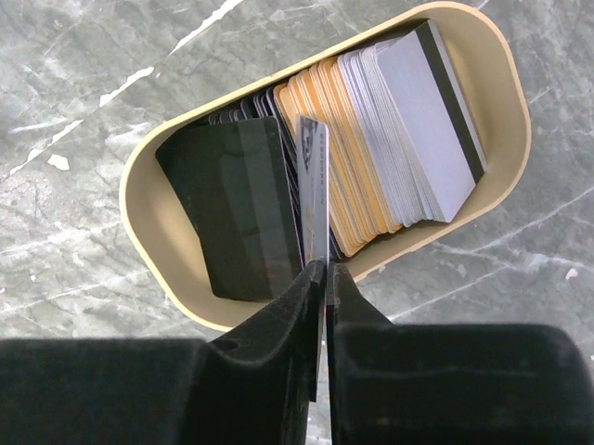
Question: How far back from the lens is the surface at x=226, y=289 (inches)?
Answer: 8.3

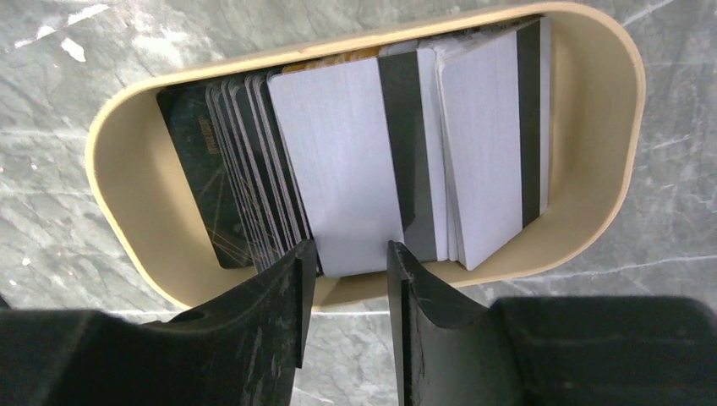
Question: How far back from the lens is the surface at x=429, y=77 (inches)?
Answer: 4.6

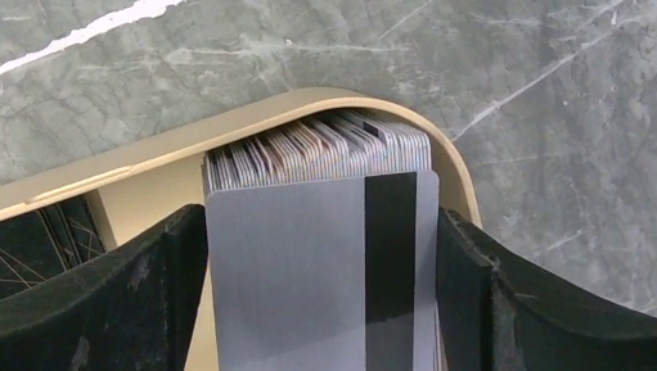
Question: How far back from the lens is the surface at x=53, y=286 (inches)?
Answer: 3.7

